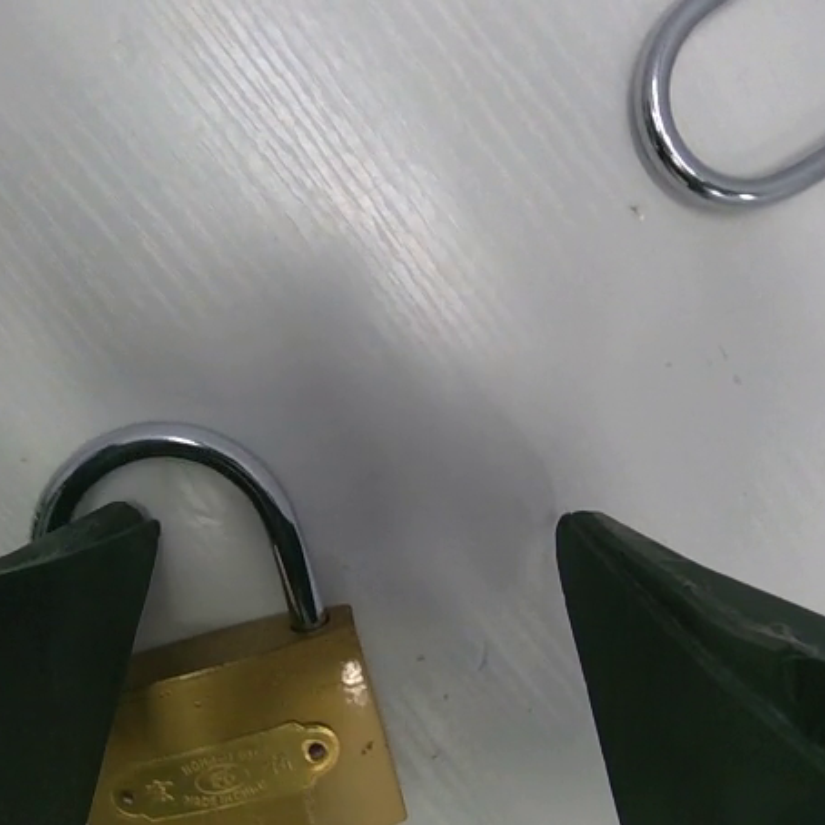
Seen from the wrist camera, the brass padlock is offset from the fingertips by 21 mm to the left.
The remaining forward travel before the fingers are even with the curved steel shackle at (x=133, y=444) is 10 mm.
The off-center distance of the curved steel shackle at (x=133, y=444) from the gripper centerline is 45 mm to the left.
